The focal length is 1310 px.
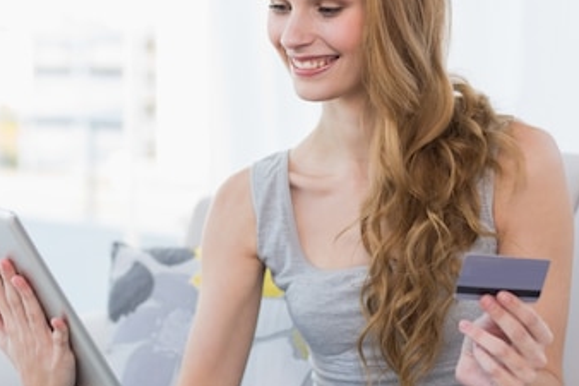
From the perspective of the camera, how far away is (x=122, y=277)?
2329 mm

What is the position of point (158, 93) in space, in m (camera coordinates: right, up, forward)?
(-0.37, 0.28, 3.70)

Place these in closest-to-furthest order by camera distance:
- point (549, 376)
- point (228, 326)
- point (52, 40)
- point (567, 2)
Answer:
point (549, 376)
point (228, 326)
point (567, 2)
point (52, 40)

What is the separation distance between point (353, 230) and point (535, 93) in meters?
1.00

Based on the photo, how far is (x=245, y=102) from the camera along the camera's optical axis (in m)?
3.21

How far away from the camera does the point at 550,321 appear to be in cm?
168

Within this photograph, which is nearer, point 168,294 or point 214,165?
point 168,294

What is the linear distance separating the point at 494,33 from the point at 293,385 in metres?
1.04

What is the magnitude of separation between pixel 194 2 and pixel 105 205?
1.68 metres

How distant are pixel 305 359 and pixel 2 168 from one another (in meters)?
3.44

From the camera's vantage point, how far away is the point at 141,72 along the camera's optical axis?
3.98 metres

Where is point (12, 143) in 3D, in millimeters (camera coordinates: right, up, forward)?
(-1032, 185, 4868)

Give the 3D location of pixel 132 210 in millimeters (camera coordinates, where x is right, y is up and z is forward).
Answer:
(-463, -51, 3853)

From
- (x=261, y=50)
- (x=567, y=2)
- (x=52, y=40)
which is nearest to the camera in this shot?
(x=567, y=2)

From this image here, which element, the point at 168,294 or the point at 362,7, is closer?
the point at 362,7

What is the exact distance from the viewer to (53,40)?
4514 millimetres

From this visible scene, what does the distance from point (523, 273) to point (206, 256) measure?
74cm

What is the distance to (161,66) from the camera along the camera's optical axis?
3.64 meters

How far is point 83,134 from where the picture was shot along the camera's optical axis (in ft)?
13.6

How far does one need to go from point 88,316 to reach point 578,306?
0.95 metres

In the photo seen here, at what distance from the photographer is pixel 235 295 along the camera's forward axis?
1953 mm

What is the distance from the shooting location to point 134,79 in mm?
3943

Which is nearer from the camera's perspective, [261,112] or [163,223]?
[261,112]
